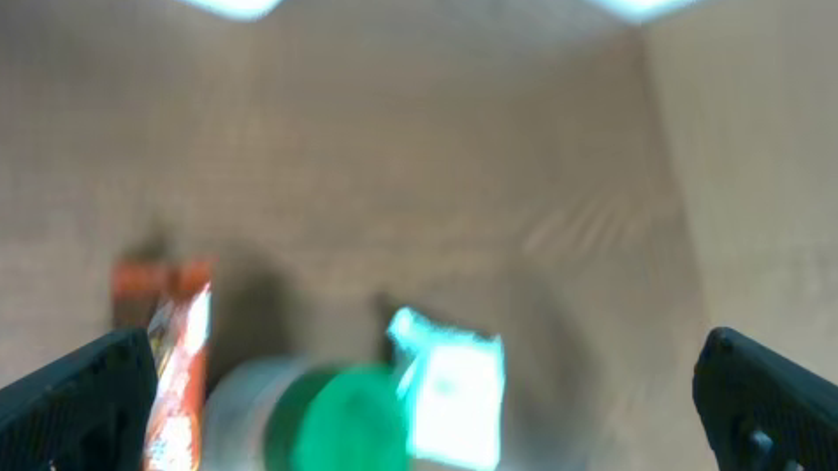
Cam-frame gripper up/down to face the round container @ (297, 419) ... down
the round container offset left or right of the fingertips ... 2 inches left
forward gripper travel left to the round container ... 3 inches
